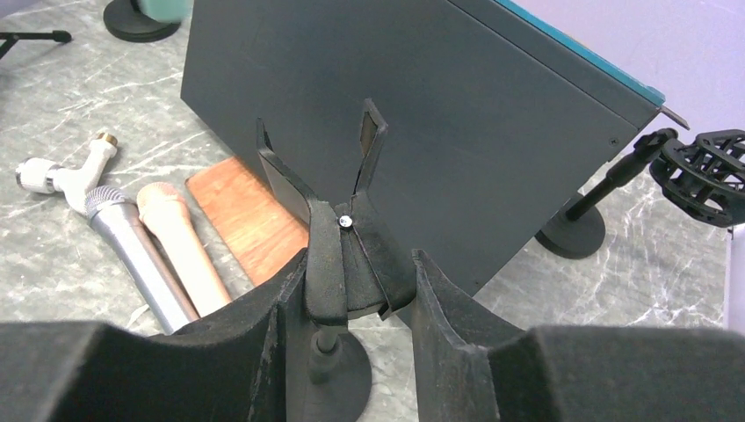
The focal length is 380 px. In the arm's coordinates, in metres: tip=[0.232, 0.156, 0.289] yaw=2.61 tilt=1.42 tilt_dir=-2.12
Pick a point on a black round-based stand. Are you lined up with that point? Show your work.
Black round-based stand: pixel (338, 255)
Where the gripper would land if lowered straight down: (364, 257)
Gap right in the picture ≈ -0.010 m
Gap up in the picture ≈ -0.008 m
Picture right, in the arm's axes = (cos(yaw), sin(yaw)) = (cos(2.61), sin(2.61)) = (-0.862, 0.507)
Picture up, in the arm's axes = (-sin(yaw), cos(yaw)) = (-0.507, -0.862)
Move = gap right · picture right + gap up · picture up = -0.010 · (-0.862, 0.507) + (-0.008) · (-0.507, -0.862) = (0.013, 0.002) m
Goal = tip + move = (0.232, 0.156) + (0.013, 0.002) = (0.245, 0.158) m
Distance to move = √(0.013² + 0.002²) = 0.013 m
Lined up (within 0.02 m)? 0.013 < 0.02, so yes
